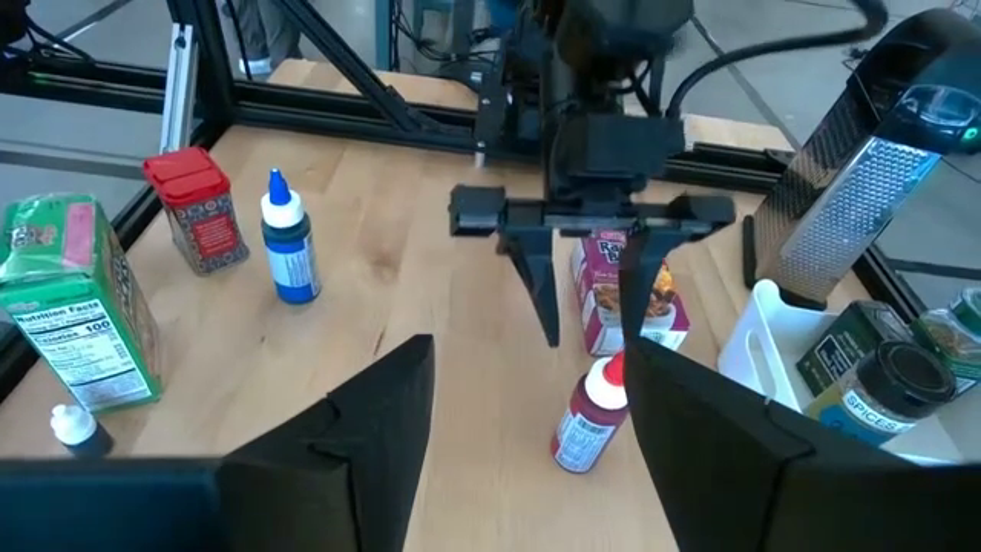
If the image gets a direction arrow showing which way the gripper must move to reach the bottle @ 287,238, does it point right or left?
left
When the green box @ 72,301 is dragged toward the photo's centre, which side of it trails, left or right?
left
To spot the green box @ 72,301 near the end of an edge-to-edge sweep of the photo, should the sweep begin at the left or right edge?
right
